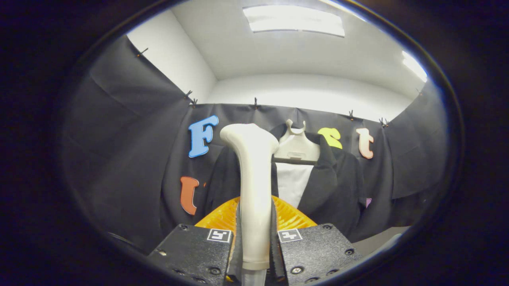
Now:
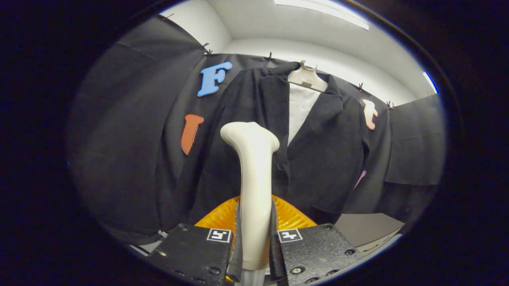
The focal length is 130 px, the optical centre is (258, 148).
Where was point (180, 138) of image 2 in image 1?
[179, 199]
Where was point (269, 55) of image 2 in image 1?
[255, 102]
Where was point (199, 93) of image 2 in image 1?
[190, 154]
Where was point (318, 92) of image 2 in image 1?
[311, 165]
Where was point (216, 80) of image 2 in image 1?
[205, 139]
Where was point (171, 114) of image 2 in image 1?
[166, 175]
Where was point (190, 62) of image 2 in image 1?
[176, 115]
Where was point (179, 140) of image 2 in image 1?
[179, 201]
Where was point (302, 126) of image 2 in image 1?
hidden
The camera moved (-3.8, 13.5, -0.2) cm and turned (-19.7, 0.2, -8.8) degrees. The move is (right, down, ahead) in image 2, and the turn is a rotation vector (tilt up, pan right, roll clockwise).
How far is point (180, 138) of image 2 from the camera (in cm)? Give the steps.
In image 1: (179, 199)
Lens distortion: too large to triangulate
Depth by eye ≈ 79.2 cm
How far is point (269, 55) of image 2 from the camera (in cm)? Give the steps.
In image 1: (255, 102)
Lens distortion: too large to triangulate
Depth by eye ≈ 85.7 cm
